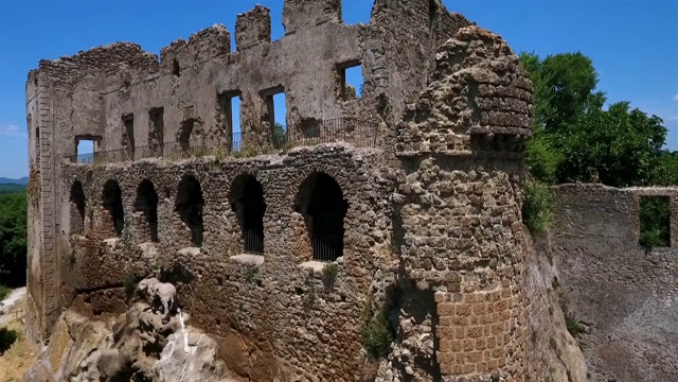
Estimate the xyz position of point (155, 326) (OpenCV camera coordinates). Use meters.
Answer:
(-4.81, 3.53, 14.80)

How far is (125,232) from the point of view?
17672mm

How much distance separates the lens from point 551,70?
28703 mm

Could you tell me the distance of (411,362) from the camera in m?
8.29

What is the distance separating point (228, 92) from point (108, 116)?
6944mm

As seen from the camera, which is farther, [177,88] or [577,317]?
[177,88]

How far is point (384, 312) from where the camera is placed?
9.74 meters

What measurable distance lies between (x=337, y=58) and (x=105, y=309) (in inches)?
429

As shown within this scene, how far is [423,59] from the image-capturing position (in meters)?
14.9

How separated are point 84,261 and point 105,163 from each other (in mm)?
3450

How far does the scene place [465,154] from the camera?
7.91 metres

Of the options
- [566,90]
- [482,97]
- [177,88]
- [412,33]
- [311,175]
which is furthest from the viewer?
[566,90]

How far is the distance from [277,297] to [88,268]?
9.80 metres

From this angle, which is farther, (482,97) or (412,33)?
(412,33)

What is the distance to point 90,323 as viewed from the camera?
18.2 m

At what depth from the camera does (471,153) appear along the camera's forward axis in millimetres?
7926

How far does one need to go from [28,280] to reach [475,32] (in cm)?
2266

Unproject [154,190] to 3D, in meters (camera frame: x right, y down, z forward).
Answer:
(-5.86, -0.02, 17.94)

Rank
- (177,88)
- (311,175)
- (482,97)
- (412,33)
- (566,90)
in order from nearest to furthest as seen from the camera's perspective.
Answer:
(482,97), (311,175), (412,33), (177,88), (566,90)

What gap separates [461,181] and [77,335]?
14.8 metres

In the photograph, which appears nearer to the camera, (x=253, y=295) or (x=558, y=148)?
(x=253, y=295)

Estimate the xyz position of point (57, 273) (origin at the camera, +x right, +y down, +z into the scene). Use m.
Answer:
(-10.34, 3.02, 20.80)

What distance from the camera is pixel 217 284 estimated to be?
14164 millimetres
